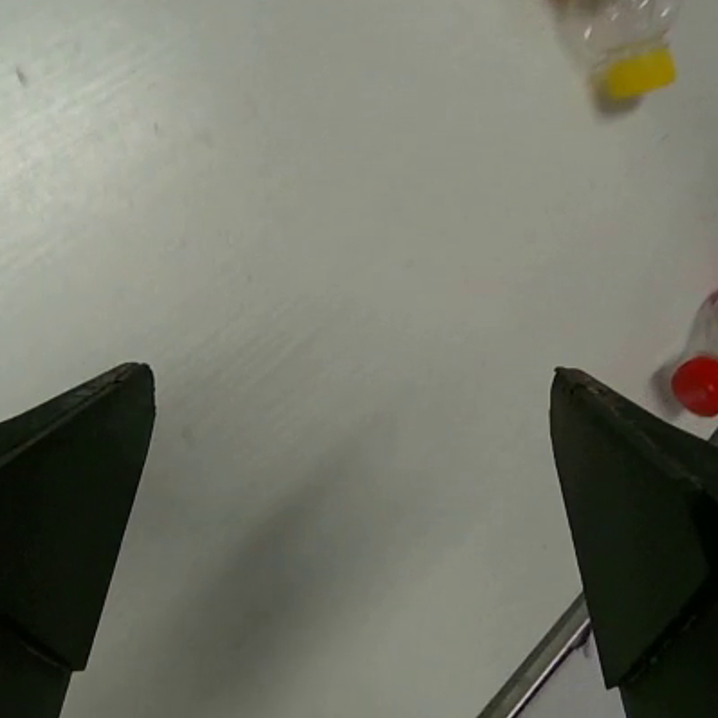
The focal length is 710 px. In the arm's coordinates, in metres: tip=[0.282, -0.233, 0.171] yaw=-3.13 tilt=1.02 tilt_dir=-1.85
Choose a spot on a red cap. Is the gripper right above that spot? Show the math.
Red cap: at (706, 385)
Spot straight below the gripper: (200, 363)
Offset right in the image ~ 0.246 m
Offset up in the image ~ -0.011 m
Image right, in the arm's axes = (cos(yaw), sin(yaw)) = (cos(-3.13), sin(-3.13)) = (-1.000, -0.012)
Image up, in the arm's axes = (-sin(yaw), cos(yaw)) = (0.012, -1.000)
Move = offset right * image right + offset up * image up = 0.246 * (-1.000, -0.012) + (-0.011) * (0.012, -1.000) = (-0.246, 0.008) m
Target = tip + move = (0.282, -0.233) + (-0.246, 0.008) = (0.036, -0.225) m
Length of the move = sqrt((-0.246)**2 + 0.008**2) = 0.246 m
Lined up (within 0.02 m)? 0.246 >= 0.02, so no
